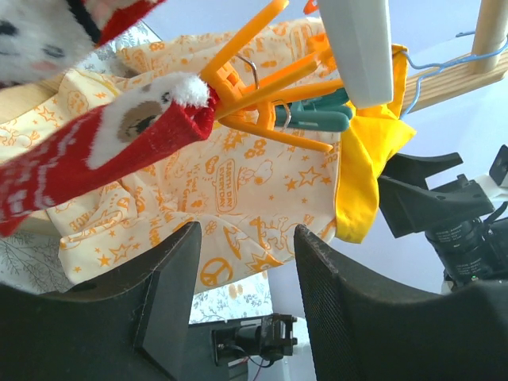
For the wooden post seen at (493,25), what's the left/right correction for the gripper?
0.250 m right to line up with the wooden post seen at (493,25).

For the pale orange-printed cloth seen at (251,229), what's the left/right correction for the gripper?
0.004 m right to line up with the pale orange-printed cloth seen at (251,229).

Robot self-check: advance 0.6 m in gripper direction; still short of the wooden post seen at (493,25)? Answer yes or no.
No

Would the gripper still be short of the pale orange-printed cloth seen at (251,229) after advancing 0.04 m in the direction it points? Answer yes or no.
Yes

